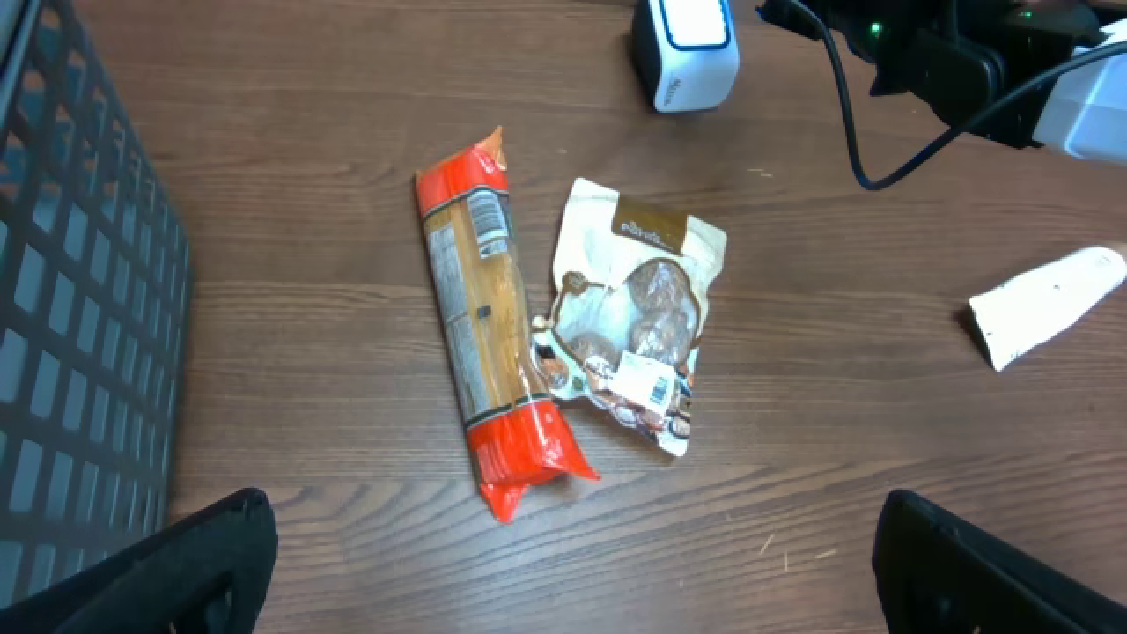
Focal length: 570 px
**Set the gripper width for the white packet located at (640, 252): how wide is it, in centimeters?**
approx. 12.6 cm

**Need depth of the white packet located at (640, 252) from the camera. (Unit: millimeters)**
approx. 503 mm

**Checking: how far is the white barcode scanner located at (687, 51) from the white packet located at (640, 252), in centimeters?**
approx. 22.2 cm

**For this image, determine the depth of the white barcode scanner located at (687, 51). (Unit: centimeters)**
approx. 56.3 cm

